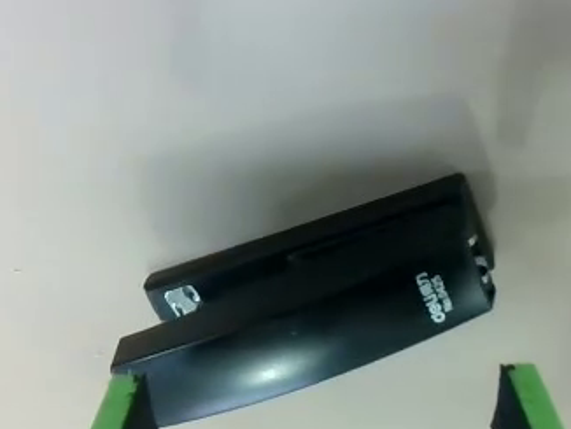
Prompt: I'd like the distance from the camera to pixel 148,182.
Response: About 213 millimeters.

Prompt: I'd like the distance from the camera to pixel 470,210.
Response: About 177 millimeters.

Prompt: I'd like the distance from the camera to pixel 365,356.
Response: About 170 millimeters.

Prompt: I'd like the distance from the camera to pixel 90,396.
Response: About 276 millimeters.

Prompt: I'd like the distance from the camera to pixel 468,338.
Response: About 214 millimeters.

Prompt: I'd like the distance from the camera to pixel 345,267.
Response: About 172 millimeters.

